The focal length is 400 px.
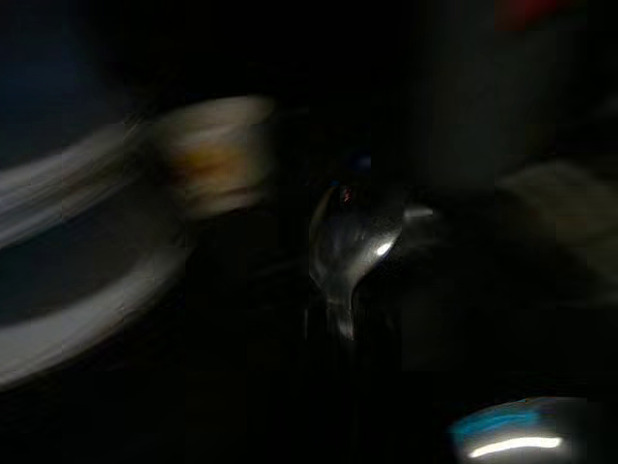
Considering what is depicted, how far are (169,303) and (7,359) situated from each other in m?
0.096

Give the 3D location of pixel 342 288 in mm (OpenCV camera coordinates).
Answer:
(8, 15, 100)

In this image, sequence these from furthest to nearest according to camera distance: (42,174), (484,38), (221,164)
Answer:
(221,164)
(484,38)
(42,174)

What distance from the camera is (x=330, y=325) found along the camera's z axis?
8.9 cm

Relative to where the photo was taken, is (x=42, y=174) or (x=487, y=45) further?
(x=487, y=45)

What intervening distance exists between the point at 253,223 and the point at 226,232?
2.5 centimetres

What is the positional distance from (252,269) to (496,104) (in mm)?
231

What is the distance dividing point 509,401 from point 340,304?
0.127m

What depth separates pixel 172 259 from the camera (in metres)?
0.308

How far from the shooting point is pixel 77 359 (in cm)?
24.7

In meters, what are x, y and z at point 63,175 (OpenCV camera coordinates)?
(-0.135, -0.030, 0.208)

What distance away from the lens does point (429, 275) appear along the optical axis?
0.904ft

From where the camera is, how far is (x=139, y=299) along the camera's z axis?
0.271 m

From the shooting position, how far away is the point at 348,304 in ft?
0.312

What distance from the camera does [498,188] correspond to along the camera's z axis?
1.188ft

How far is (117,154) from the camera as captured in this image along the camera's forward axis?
9.42 inches

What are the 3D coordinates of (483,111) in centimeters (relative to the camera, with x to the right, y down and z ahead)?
(13.6, -9.5, 30.9)

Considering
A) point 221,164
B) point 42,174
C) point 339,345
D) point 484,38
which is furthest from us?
point 221,164

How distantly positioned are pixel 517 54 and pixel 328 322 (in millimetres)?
282

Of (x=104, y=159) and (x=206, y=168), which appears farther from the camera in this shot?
(x=206, y=168)

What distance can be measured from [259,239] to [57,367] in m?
0.164

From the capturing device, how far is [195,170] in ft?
1.063

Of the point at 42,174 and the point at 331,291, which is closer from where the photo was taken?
the point at 331,291
